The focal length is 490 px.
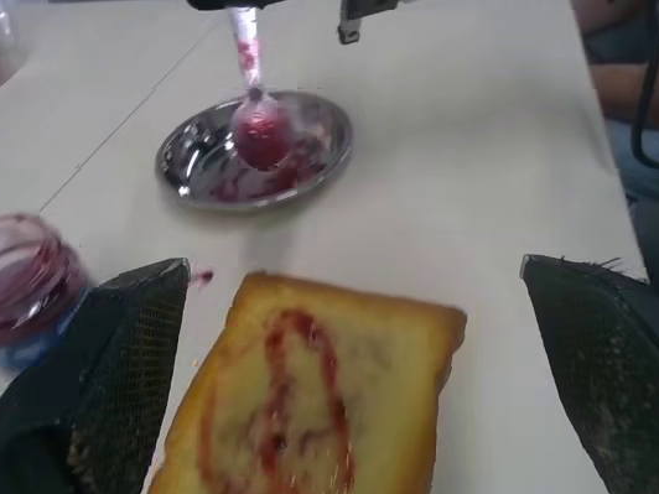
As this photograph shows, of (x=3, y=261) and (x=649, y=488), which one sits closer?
(x=649, y=488)

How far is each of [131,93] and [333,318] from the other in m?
0.374

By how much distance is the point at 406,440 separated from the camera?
19.0cm

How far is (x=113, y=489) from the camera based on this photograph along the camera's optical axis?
65 millimetres

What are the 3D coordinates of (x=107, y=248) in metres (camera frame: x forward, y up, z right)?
(0.320, -0.001, -0.147)

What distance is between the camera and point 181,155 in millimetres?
355

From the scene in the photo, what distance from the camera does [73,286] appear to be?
21.9 cm

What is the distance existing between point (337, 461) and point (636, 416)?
0.137m

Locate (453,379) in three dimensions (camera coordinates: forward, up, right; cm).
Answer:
(22.4, -6.0, 5.6)

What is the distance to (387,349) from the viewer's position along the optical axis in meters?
0.218

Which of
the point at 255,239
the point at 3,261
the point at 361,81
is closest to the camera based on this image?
the point at 3,261

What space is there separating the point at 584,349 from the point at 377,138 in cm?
30.3

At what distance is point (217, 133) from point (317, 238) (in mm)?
140

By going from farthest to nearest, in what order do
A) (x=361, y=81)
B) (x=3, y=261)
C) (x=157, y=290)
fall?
(x=361, y=81) → (x=3, y=261) → (x=157, y=290)

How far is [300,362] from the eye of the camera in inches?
8.61

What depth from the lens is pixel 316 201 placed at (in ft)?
1.066

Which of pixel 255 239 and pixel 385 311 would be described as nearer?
pixel 385 311

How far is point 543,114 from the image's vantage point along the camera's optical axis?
0.364 m

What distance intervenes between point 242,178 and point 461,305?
0.599ft

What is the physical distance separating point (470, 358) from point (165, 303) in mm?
177

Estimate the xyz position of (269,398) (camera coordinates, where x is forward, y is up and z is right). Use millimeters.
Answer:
(208, -64, -26)

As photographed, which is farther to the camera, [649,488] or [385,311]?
[385,311]

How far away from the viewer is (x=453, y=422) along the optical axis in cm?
21.1
